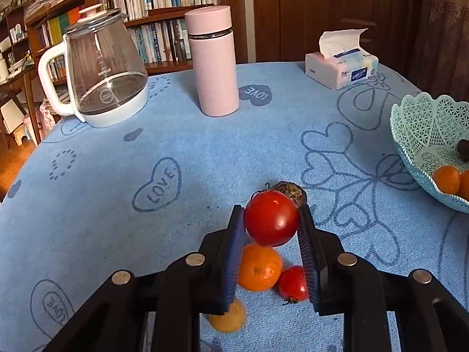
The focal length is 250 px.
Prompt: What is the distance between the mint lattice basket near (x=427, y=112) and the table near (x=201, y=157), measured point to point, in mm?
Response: 329mm

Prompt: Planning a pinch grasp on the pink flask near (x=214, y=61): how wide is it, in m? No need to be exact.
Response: 0.06m

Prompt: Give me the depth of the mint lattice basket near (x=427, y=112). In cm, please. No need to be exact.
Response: 32cm

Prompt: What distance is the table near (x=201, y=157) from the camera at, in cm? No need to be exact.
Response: 30cm

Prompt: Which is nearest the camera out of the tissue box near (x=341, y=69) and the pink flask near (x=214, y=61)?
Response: The pink flask

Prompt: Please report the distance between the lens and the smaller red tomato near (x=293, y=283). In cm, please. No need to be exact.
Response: 16cm

